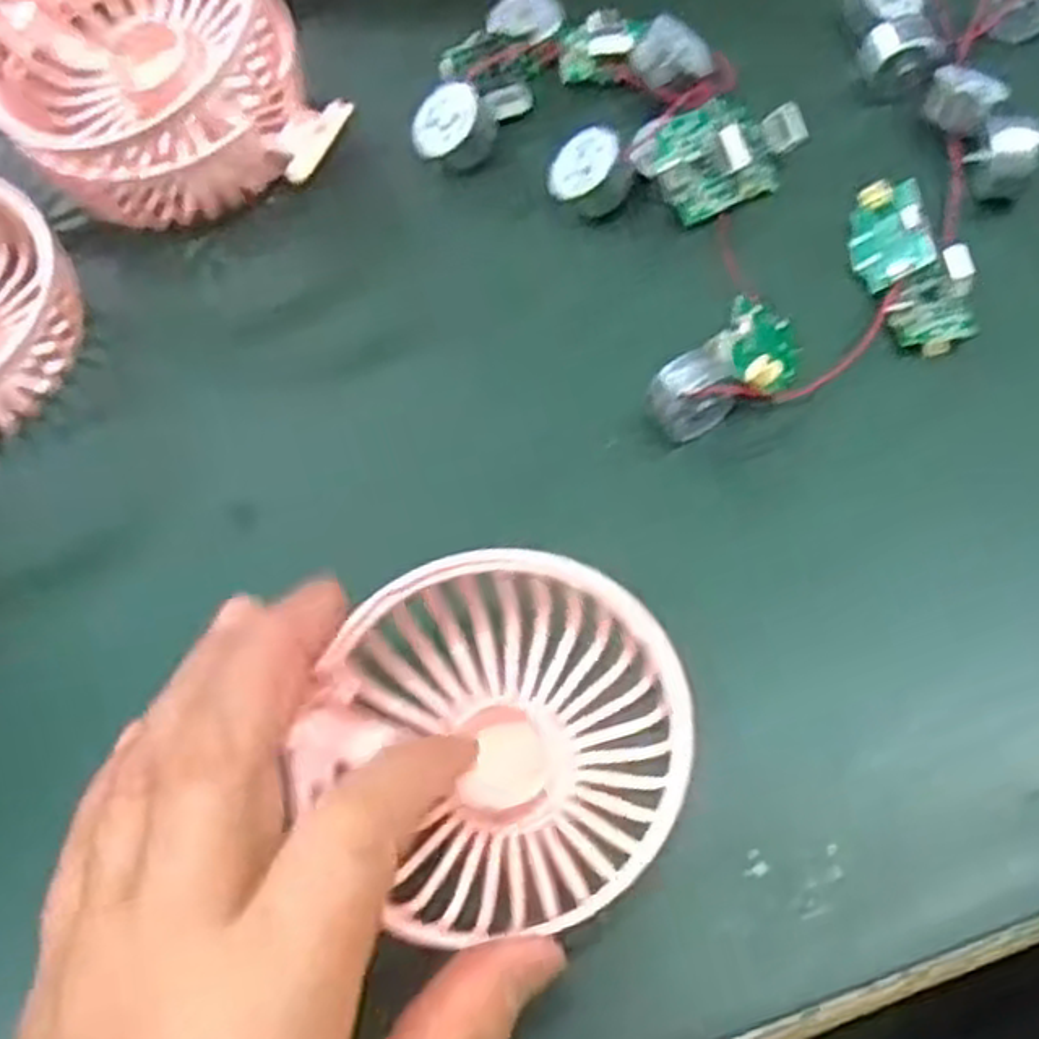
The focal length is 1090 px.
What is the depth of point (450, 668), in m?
0.244
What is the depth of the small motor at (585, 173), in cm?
34.2
